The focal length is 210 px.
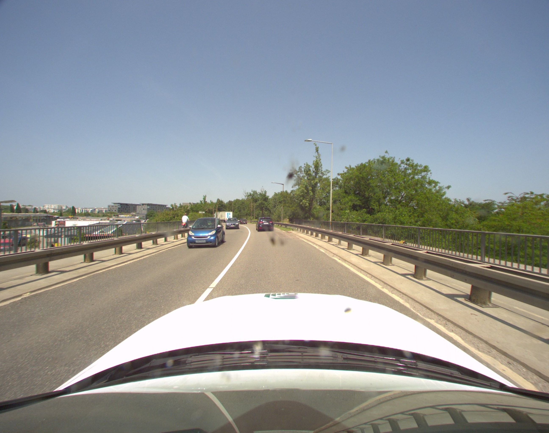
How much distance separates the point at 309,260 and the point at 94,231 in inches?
417

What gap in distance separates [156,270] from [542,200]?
34891 mm

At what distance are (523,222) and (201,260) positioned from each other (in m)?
28.2

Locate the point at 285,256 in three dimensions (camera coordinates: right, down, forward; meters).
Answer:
(0.27, 1.52, 7.57)

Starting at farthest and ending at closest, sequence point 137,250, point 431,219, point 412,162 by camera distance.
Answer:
point 412,162
point 431,219
point 137,250

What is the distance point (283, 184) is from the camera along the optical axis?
4392 centimetres

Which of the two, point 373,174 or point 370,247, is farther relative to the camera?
point 373,174

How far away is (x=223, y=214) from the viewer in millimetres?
74245

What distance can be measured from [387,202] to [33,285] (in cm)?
2426

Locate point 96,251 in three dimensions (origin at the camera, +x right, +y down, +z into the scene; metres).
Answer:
(-5.80, 1.14, 6.53)

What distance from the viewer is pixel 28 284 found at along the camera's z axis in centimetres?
462

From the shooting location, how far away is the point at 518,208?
21390 mm

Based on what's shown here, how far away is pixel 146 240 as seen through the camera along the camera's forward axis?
9.32 metres

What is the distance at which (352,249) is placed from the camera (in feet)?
27.6

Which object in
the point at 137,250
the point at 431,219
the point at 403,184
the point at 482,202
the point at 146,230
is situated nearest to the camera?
the point at 137,250

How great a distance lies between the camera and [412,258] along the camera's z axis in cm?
444

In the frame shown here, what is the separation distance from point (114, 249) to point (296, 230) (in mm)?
15641

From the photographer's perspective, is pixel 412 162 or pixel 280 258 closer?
pixel 280 258

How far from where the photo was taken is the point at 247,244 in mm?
11284

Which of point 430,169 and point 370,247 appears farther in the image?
point 430,169

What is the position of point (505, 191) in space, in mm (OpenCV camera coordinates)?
(29261, -2973, 26437)

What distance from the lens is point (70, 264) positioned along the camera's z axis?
6244mm

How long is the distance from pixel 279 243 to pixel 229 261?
15.7ft
